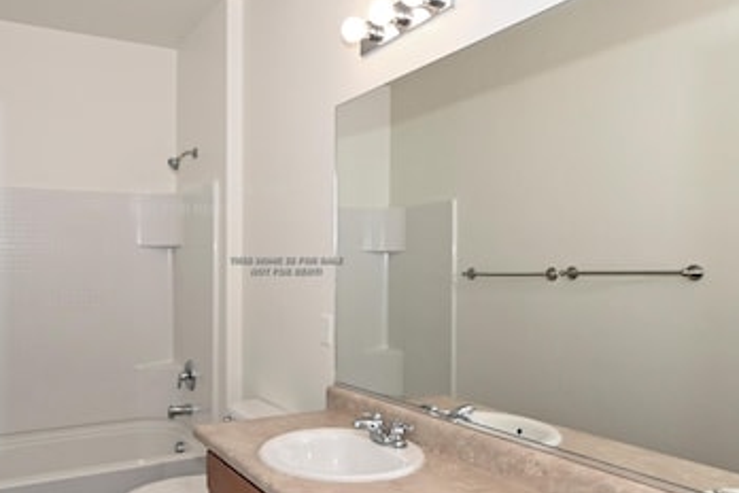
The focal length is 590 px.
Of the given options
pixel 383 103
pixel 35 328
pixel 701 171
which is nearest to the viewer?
pixel 701 171

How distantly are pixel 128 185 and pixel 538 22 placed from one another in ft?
8.91

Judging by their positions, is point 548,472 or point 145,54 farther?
point 145,54

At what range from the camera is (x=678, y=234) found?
1.26 metres

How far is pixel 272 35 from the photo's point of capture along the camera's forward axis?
8.37 feet

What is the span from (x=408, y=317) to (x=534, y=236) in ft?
1.70

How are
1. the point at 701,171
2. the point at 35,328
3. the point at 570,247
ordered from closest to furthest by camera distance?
the point at 701,171 → the point at 570,247 → the point at 35,328

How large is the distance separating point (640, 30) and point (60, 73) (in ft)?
9.98

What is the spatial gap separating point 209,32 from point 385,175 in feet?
5.32

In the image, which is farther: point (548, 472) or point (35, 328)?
point (35, 328)

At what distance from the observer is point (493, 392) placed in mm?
1601

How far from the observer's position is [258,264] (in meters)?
2.63

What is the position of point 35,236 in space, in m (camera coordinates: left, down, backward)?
(1.91, -0.06, -3.10)

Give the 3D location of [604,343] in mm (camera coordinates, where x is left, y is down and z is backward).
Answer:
(-507, 217, -1381)

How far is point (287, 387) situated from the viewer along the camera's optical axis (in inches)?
93.7

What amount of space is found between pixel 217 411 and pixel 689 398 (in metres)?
2.20

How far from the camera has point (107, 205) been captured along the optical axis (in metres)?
3.32

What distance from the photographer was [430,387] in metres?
1.78

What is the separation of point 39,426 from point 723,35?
134 inches

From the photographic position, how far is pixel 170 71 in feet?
11.6

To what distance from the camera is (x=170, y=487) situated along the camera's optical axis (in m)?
2.37

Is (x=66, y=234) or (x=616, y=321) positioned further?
(x=66, y=234)

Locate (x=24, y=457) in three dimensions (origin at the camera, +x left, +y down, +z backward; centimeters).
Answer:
(191, 117, -296)
